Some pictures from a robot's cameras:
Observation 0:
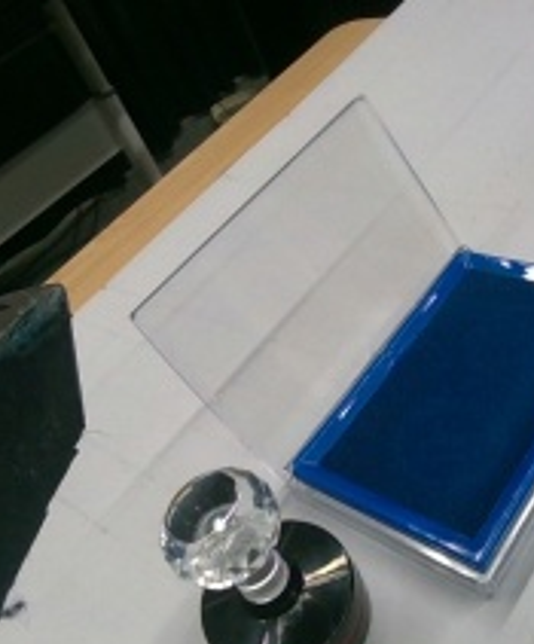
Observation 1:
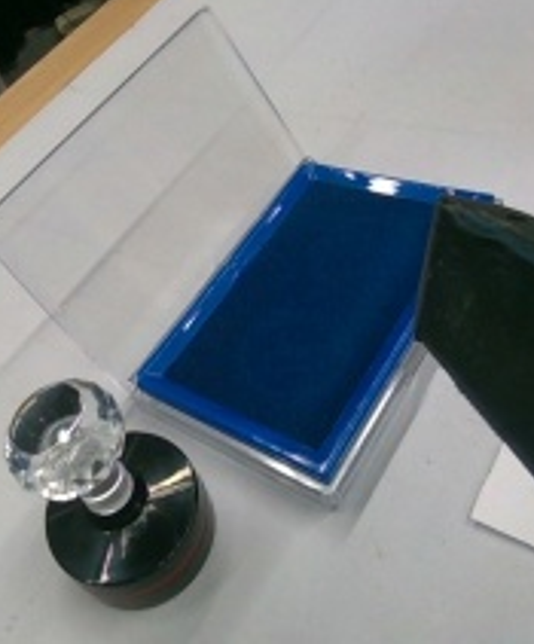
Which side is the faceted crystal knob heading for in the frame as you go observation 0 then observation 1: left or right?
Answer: Left.
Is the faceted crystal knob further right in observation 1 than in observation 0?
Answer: No.
